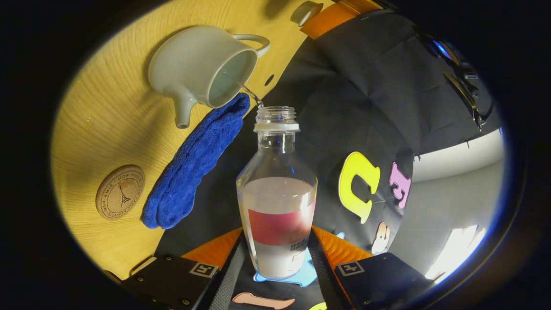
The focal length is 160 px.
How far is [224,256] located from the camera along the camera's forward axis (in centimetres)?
7.8

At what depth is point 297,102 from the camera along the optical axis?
0.591m

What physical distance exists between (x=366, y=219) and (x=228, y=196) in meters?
0.727

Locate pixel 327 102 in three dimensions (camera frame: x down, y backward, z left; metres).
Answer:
(-0.258, -0.598, -0.222)

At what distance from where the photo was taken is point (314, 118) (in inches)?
24.22

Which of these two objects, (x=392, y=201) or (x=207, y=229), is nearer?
(x=207, y=229)

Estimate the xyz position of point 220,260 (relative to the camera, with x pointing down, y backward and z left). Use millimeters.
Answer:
(78, -73, 36)

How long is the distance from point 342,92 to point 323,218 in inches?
24.86

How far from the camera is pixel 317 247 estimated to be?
0.091 metres

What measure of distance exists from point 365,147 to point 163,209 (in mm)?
814

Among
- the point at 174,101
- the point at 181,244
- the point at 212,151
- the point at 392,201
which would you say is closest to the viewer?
the point at 174,101

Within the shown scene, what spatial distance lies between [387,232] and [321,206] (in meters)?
0.687

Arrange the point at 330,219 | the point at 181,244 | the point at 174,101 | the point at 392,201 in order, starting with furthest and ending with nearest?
the point at 392,201 > the point at 330,219 > the point at 181,244 > the point at 174,101

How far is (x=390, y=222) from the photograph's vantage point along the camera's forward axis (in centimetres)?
76.9

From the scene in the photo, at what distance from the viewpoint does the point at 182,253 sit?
34.8 cm

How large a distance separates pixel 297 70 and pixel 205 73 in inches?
23.87

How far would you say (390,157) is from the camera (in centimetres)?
69.7

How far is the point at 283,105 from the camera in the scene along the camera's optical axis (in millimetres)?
591

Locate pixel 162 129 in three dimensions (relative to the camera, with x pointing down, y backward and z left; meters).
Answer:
(-0.039, -0.153, 0.144)

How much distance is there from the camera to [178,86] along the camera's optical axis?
79 millimetres

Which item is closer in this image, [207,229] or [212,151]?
[212,151]

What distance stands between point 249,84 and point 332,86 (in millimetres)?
420

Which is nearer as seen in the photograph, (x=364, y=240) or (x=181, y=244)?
(x=181, y=244)
